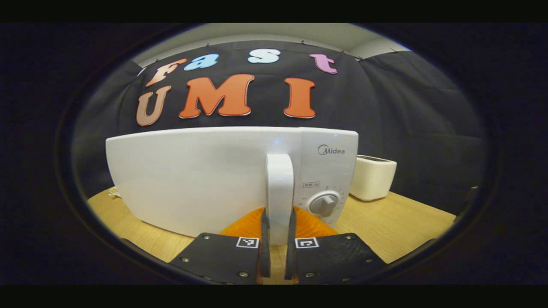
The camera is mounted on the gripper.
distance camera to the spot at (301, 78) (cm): 55.1
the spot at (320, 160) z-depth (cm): 13.6
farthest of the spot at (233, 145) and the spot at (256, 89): spot at (256, 89)
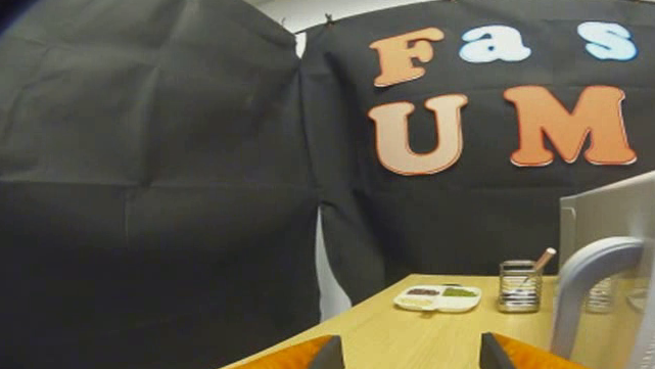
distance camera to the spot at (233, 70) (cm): 102.5
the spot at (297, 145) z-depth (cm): 125.5
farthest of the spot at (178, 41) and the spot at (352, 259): spot at (352, 259)
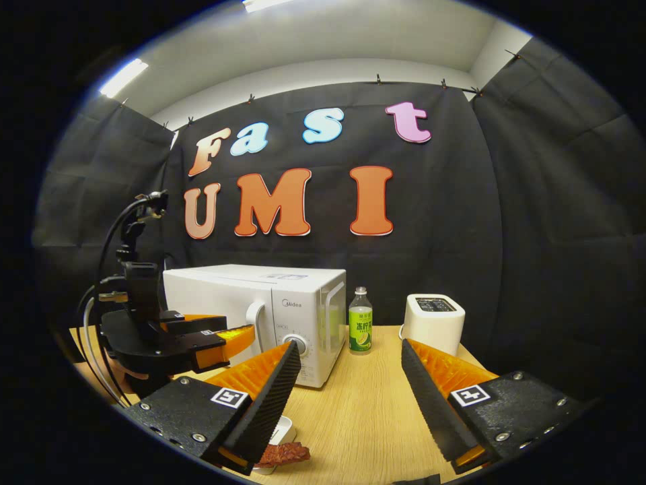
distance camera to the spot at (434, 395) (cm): 6.5
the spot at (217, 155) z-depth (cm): 95.7
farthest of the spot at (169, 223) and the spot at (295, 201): spot at (169, 223)
